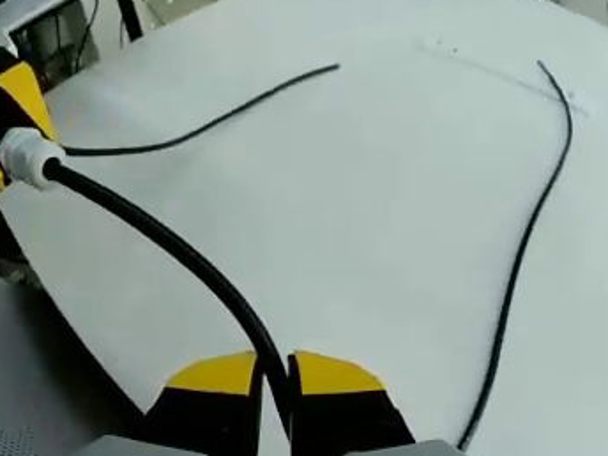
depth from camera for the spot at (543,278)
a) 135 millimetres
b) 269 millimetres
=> b
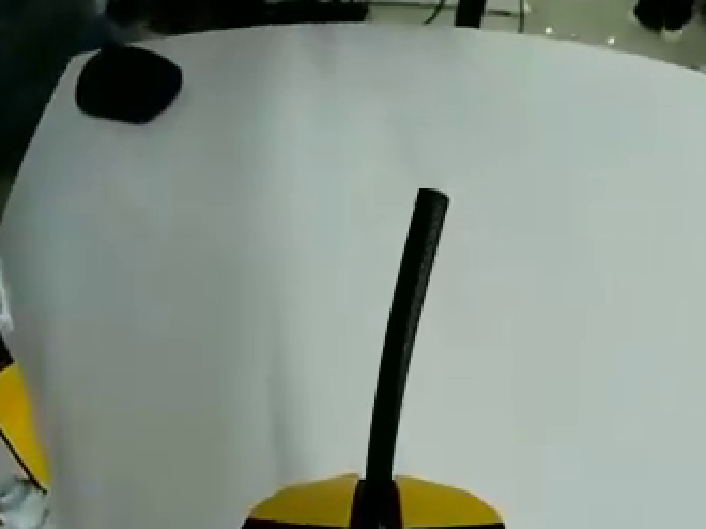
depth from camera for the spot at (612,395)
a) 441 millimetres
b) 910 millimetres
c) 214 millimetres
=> c
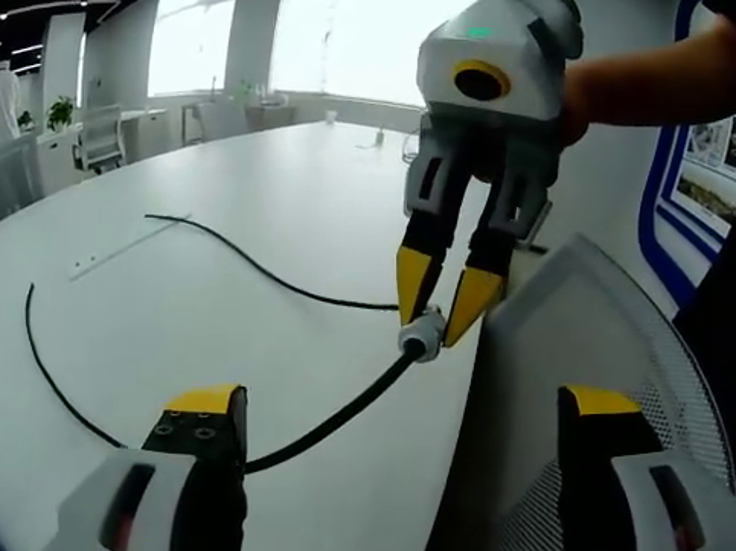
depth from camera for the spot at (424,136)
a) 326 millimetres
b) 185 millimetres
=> b
